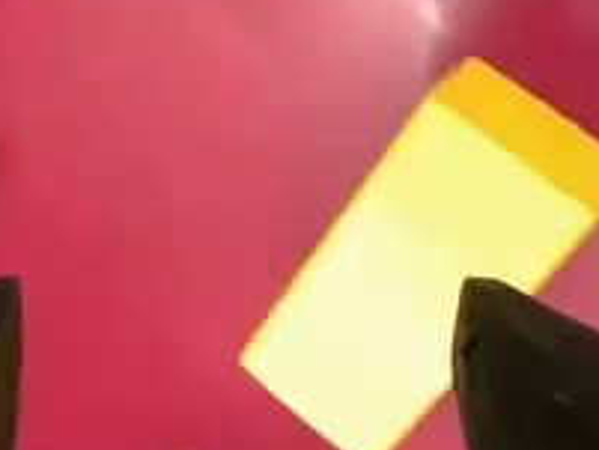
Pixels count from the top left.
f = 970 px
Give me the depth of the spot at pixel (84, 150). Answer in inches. 8.4 inches
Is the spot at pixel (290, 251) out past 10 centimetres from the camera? yes
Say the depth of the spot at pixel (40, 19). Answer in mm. 207 millimetres
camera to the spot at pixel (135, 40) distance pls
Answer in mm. 201 millimetres
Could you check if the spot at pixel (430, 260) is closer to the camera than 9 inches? yes
